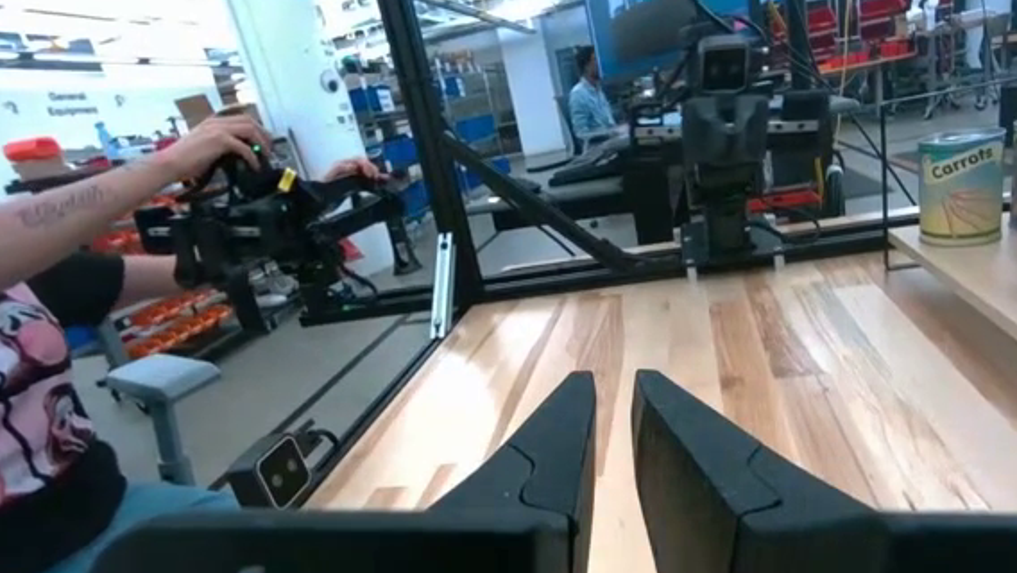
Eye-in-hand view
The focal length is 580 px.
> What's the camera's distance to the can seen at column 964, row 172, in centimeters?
approx. 51.6 centimeters
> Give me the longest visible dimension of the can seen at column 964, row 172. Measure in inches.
approx. 4.0 inches
